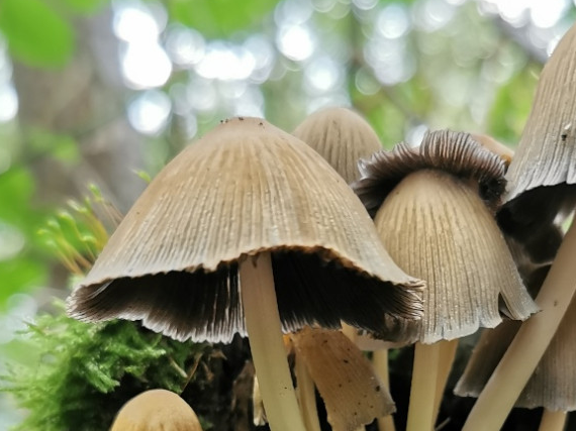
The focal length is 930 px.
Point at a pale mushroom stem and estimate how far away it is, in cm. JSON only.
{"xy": [520, 359], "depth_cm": 10.0}
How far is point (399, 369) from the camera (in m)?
0.128
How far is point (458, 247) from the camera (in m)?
0.092
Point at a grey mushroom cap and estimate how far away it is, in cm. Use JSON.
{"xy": [236, 227], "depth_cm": 7.9}
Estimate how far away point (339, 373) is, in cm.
10.1
